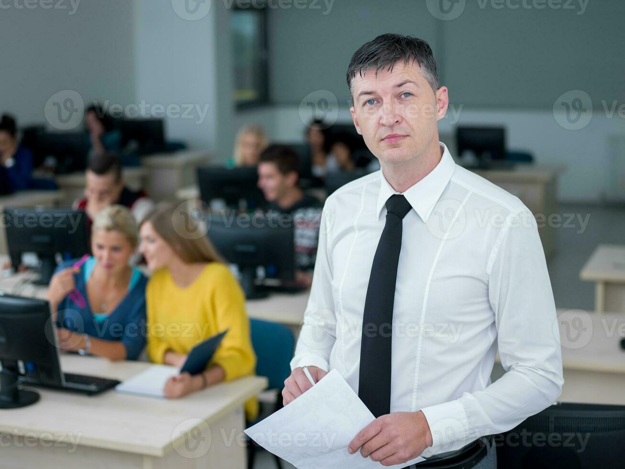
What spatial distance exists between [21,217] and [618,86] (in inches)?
298

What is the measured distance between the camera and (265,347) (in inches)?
117

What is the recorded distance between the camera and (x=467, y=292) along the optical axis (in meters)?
1.36

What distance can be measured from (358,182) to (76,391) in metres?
1.44

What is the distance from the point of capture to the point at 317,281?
1615 mm

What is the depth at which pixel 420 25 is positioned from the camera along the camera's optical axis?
9.70 m

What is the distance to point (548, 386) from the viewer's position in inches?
51.3

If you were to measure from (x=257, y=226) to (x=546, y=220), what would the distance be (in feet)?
13.2

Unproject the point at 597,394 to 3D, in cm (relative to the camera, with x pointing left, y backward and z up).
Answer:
(-109, -281, -61)

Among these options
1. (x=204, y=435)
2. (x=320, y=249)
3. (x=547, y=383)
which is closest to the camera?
(x=547, y=383)

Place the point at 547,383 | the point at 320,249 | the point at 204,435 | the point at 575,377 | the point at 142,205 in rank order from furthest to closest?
the point at 142,205, the point at 575,377, the point at 204,435, the point at 320,249, the point at 547,383

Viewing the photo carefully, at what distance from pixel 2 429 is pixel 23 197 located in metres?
4.27

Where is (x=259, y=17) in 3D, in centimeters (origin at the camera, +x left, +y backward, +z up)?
(76, -1049, 310)

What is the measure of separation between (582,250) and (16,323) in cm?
621

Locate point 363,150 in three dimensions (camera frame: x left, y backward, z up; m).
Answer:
(-0.52, -7.58, 0.86)

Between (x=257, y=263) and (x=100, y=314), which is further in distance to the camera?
(x=257, y=263)

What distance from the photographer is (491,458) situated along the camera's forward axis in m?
1.50

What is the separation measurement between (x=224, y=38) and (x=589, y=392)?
7047 millimetres

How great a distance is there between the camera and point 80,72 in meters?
8.20

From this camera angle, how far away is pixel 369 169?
6699 mm

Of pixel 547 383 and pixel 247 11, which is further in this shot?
pixel 247 11

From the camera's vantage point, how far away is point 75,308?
3.12 metres

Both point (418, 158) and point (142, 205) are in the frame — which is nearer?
point (418, 158)
